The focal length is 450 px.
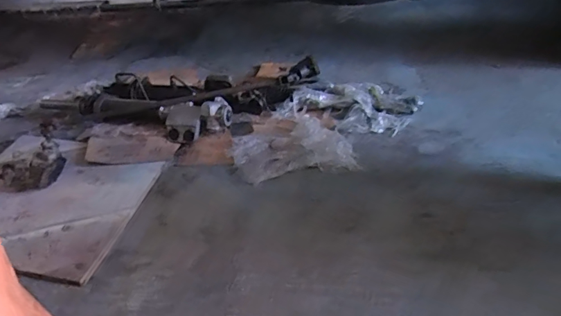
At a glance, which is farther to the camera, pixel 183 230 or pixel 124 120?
pixel 124 120

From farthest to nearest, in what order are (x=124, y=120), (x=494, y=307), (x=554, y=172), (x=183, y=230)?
(x=124, y=120) > (x=554, y=172) > (x=183, y=230) > (x=494, y=307)

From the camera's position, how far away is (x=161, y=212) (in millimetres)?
1276

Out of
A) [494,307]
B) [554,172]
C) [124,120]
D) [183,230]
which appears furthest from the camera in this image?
[124,120]

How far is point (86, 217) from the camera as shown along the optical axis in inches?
49.94

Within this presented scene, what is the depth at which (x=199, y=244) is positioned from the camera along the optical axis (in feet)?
3.844

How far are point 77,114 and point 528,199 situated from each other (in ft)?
4.894

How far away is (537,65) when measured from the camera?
6.377 feet

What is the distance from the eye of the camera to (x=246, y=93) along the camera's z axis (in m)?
1.562

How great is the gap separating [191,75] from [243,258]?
1088mm

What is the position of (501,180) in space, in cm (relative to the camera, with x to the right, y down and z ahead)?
(65.2, 6.6, 131.6)

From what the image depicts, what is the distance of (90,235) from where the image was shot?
48.34 inches

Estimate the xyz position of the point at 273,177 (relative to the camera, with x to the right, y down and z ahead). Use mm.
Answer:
(-20, 57, 1342)

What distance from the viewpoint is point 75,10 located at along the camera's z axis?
5.636ft

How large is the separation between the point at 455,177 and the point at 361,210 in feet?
1.050

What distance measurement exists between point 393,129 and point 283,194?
0.490m

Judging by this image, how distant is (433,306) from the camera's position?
98.8cm

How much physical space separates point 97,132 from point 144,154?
0.798 feet

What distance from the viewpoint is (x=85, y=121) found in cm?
159.1

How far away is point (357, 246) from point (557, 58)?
1543 mm

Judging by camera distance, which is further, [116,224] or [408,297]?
[116,224]

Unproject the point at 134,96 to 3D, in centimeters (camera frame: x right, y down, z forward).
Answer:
(-52.9, -22.2, 162.0)

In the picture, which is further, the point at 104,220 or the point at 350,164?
the point at 350,164
